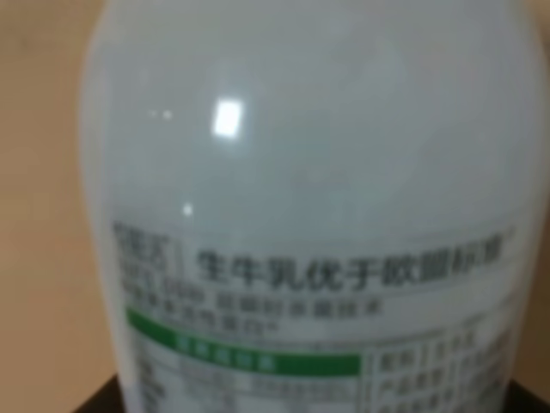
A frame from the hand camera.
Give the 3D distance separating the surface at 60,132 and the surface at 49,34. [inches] It's about 1.4 in.
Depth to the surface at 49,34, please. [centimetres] Its depth is about 19.2 cm.
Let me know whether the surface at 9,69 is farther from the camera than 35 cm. nope
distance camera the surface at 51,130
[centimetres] Approximately 19.5 cm.
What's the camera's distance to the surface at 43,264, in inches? Its depth is about 7.8 in.
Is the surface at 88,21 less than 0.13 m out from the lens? nope
